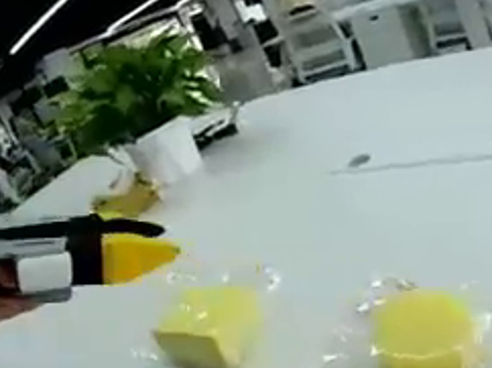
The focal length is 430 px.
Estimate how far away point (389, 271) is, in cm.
38.6
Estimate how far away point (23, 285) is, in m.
0.233
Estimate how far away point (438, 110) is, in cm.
64.6
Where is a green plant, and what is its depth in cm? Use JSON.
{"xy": [131, 90], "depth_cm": 75.7}
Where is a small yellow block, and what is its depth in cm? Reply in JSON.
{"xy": [208, 330], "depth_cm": 37.0}
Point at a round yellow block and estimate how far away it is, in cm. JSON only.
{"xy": [425, 330], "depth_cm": 26.0}
